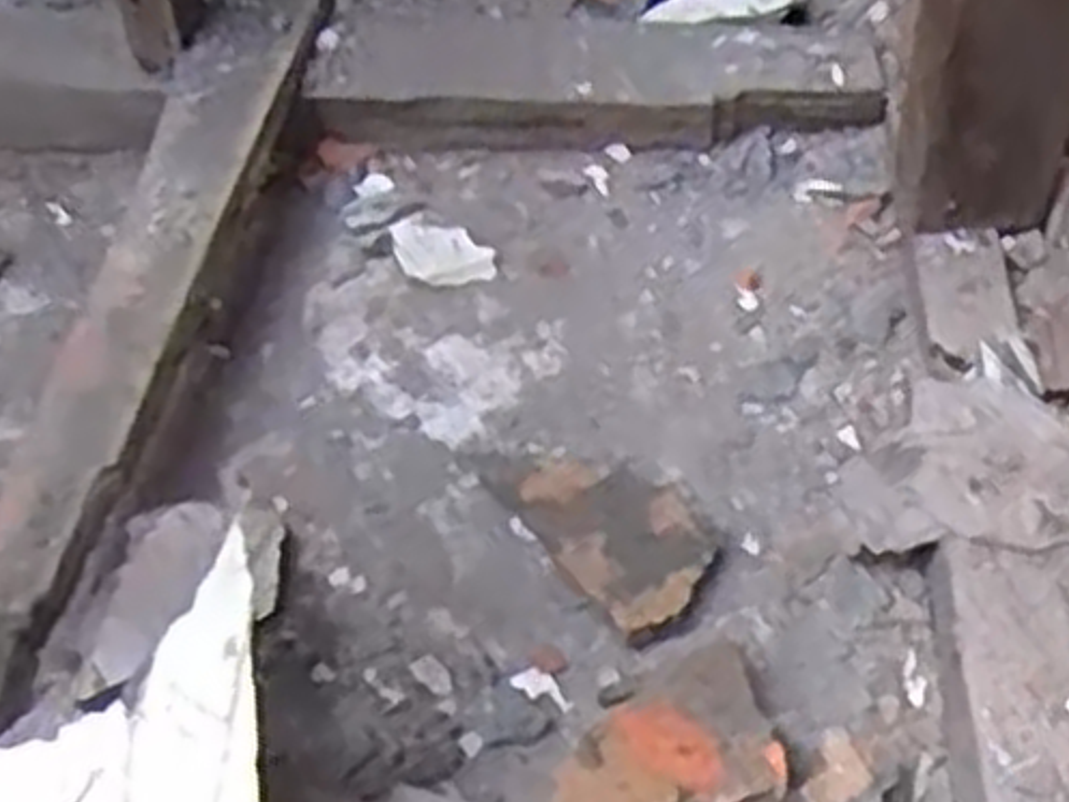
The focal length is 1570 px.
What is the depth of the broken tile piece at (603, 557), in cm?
110.6
